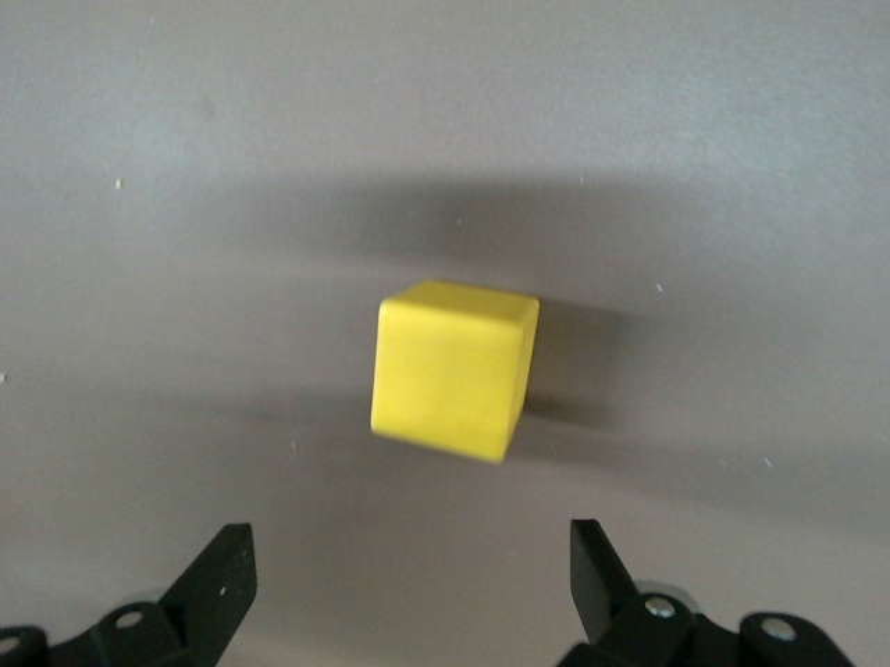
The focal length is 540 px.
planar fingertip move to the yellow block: Right 1.3 cm, up 5.4 cm.
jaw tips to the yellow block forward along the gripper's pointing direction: 2.7 cm.
